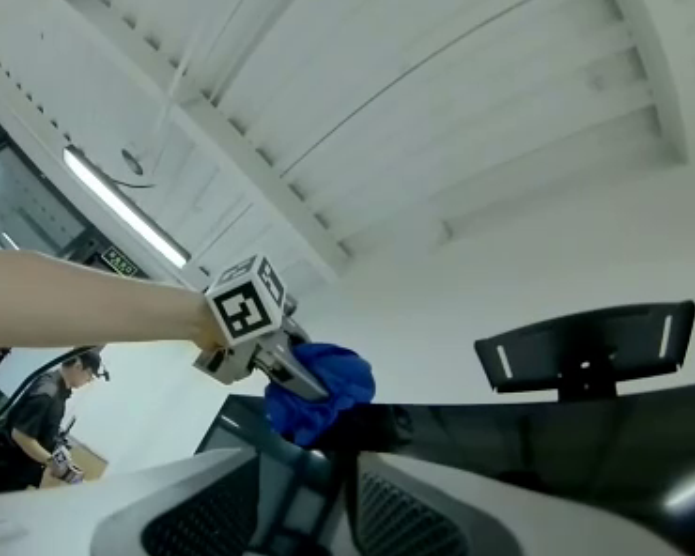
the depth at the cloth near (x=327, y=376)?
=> 1.1ft
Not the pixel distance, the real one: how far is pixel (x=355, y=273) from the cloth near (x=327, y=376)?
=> 4.4ft
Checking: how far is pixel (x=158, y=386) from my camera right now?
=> 6.8ft
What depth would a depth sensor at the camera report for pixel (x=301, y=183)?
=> 5.2ft
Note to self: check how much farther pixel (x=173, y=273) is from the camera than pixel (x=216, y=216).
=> 1.5ft
